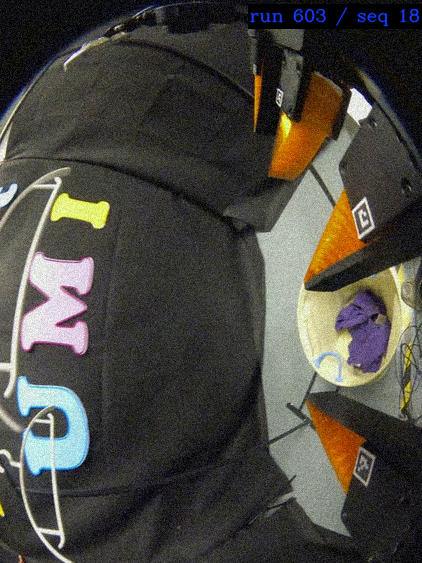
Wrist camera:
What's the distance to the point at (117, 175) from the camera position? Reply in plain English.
Looks like 35.9 inches.
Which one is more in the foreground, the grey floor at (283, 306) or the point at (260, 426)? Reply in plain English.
The point at (260, 426).
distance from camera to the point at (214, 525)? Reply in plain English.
Around 20.3 inches.
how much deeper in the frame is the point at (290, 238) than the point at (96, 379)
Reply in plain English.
Estimated 29.9 inches.
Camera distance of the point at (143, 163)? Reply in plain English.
Estimated at 37.5 inches.
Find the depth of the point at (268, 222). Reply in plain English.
The camera is 55.5 inches from the point at (268, 222).
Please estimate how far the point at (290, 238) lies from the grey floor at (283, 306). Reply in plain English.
I get 17.1 inches.
